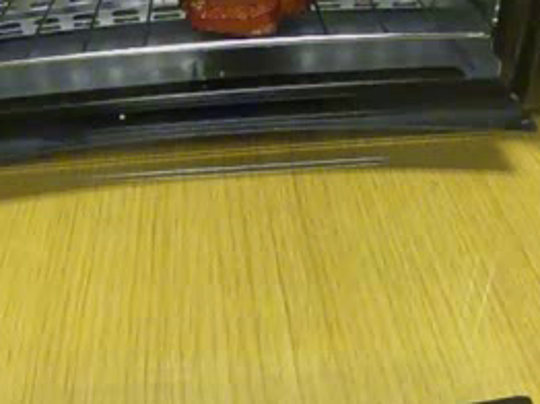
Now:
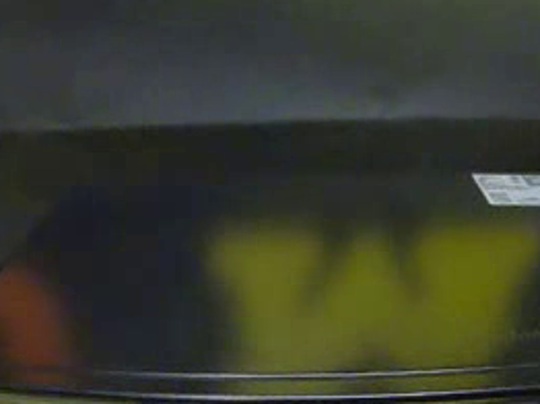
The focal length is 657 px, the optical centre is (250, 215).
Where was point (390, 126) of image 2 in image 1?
out of view
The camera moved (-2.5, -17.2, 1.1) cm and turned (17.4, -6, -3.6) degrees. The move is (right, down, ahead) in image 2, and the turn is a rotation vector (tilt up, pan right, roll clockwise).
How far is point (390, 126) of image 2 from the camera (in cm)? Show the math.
In image 1: out of view, so can't triangulate
Depth ~ 52.9 cm
